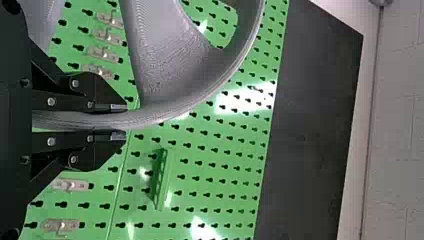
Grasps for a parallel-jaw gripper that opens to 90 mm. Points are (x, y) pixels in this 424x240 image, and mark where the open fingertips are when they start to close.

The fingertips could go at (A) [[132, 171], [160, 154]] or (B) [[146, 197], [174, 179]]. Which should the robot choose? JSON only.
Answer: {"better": "B", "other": "finger_hits_object"}

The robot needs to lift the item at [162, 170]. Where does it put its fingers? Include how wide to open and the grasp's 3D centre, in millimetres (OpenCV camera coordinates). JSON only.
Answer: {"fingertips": [[154, 164], [171, 184]], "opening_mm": 78, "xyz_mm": [-141, 149, 606]}

